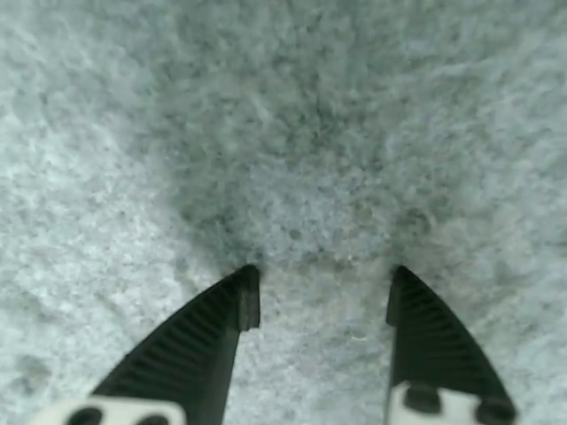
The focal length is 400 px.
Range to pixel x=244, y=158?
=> 0.095 m
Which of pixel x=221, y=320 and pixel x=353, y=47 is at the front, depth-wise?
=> Pixel x=353, y=47
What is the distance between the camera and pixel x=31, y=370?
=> 0.140 m
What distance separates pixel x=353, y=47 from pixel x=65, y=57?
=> 0.057 m
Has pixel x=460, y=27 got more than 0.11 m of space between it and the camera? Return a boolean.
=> False
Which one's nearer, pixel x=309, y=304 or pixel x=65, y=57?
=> Pixel x=65, y=57
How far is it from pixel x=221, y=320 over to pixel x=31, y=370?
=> 0.086 m
